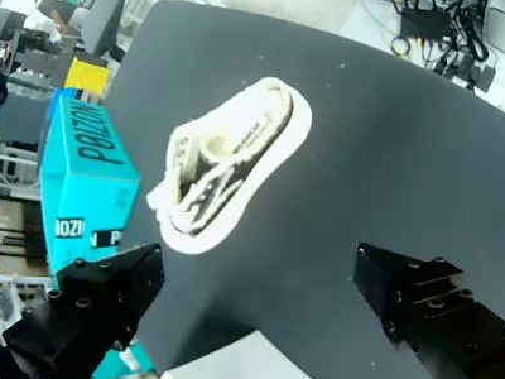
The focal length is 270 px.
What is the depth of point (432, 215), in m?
0.20
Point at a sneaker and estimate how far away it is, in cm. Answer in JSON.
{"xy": [229, 164], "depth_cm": 24.6}
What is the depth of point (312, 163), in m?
0.29
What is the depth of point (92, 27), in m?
1.27
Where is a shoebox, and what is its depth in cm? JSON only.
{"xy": [89, 174], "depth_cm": 40.6}
